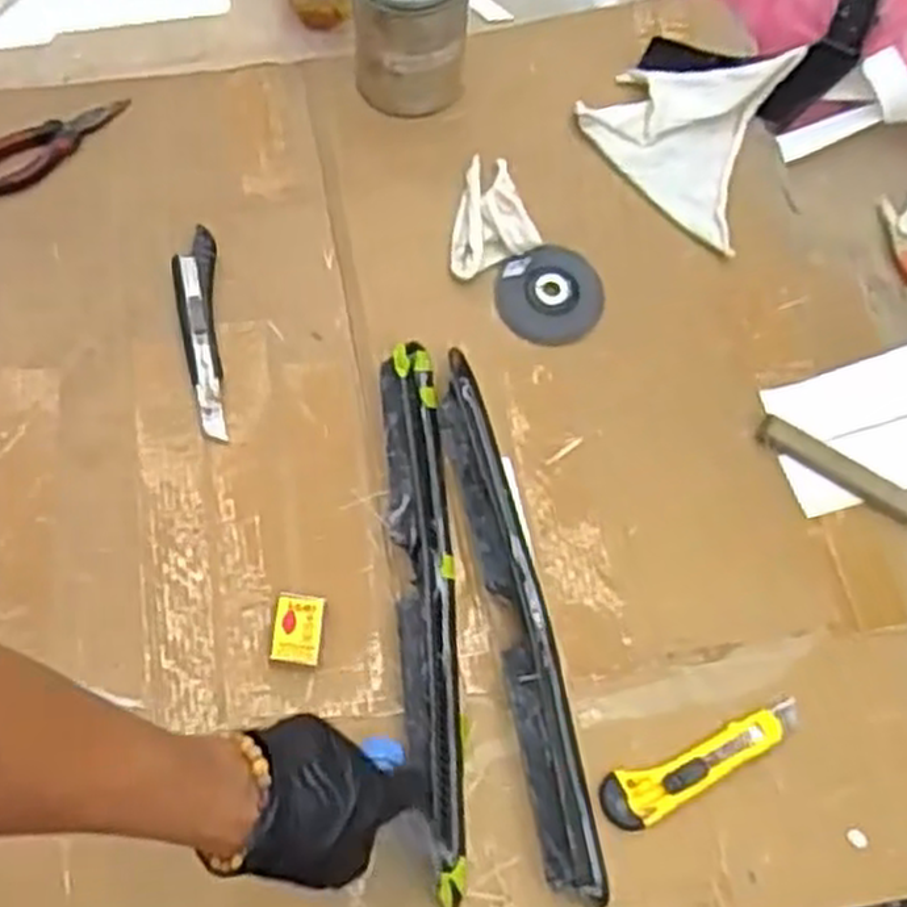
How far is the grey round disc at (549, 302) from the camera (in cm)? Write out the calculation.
Edge pixels: (493, 296), (604, 296)
True span across the view ≈ 9.8 cm
Span in pixels = 604 − 493 = 111 px
Focal length ≈ 970 px
Distance from the camera = focal length × true span / span in pixels = 970 × 9.8 / 111 = 85.6 cm
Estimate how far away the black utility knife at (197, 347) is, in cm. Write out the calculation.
Edge pixels: (195, 228), (208, 440)
True span across the view ≈ 18.3 cm
Span in pixels = √((208 − 195)² + (440 − 228)²) = 212 px
Distance from the camera = focal length × true span / span in pixels = 970 × 18.3 / 212 = 83.7 cm
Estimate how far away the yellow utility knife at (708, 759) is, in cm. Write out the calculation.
Edge pixels: (600, 807), (793, 723)
True span across the view ≈ 15.2 cm
Span in pixels = √((793 − 600)² + (807 − 723)²) = 210 px
Distance from the camera = focal length × true span / span in pixels = 970 × 15.2 / 210 = 70.2 cm
